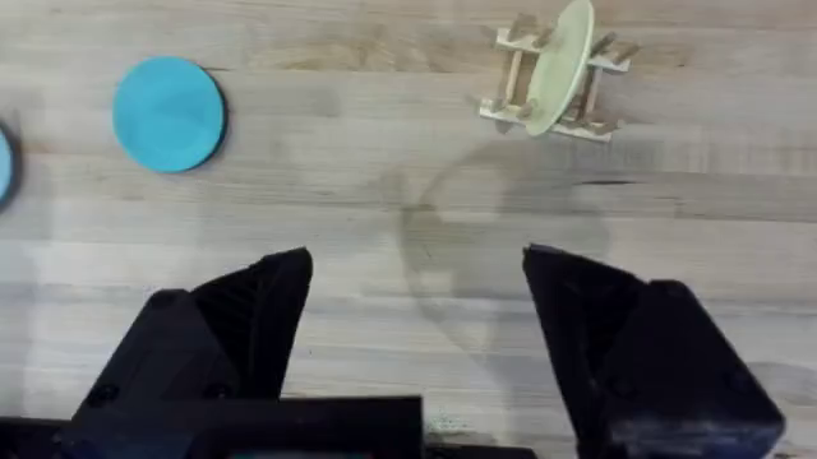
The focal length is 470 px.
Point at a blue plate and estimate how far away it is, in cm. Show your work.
Location: (169, 103)
Edges: (169, 58), (169, 171)
Size in the image = 171 - 58 = 113 px
Physical size ≈ 11.4 cm
Depth = focal length * physical size / size in the image = 470 * 11.4 / 113 = 47.4 cm
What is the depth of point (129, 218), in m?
0.488
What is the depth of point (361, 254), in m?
0.478
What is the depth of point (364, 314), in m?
0.482
